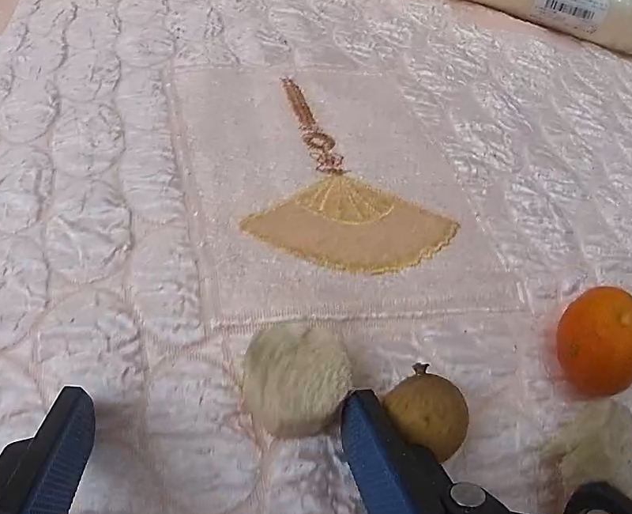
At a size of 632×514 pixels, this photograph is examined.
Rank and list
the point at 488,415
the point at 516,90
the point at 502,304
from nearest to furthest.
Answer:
the point at 488,415, the point at 502,304, the point at 516,90

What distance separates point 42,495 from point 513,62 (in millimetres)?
300

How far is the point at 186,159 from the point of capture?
0.171 m

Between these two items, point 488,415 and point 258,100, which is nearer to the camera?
point 488,415

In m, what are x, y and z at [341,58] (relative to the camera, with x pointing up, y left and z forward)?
(0.097, -0.016, 0.227)

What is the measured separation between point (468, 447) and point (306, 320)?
0.197 ft

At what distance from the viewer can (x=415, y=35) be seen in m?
0.255

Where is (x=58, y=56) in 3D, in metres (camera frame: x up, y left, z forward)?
(0.102, 0.122, 0.202)

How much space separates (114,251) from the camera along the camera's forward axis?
14.3cm

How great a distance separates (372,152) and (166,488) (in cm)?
14.1

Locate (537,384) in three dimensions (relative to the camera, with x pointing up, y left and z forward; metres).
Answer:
(-0.039, -0.072, 0.141)

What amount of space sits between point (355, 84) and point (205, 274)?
0.404ft

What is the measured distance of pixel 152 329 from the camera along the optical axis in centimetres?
13.0

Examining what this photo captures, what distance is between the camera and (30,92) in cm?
18.4

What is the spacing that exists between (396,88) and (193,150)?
104 mm

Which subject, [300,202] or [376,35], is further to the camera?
[376,35]

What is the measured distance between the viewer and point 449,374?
0.138 metres

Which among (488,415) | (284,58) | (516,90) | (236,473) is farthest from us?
(516,90)

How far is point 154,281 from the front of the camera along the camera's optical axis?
0.139 meters

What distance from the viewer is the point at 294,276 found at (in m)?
0.149

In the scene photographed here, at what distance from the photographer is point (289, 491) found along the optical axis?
0.365ft

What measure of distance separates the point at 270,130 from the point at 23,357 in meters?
0.123

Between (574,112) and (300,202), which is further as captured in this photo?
(574,112)
